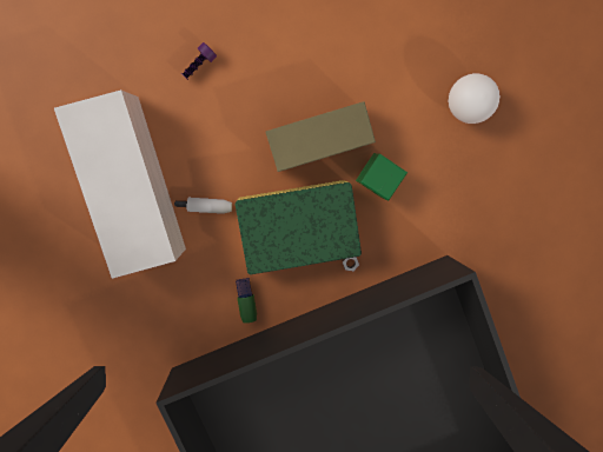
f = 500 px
the sponge near (298, 226) depth estimate: 408 mm
the nut near (350, 267) depth: 443 mm
the surface at (378, 206) to the nut near (350, 267) dist: 59 mm
the surface at (366, 263) z distance from camera: 449 mm
the plug near (205, 205) range from camera: 421 mm
depth to the bolt near (198, 61): 405 mm
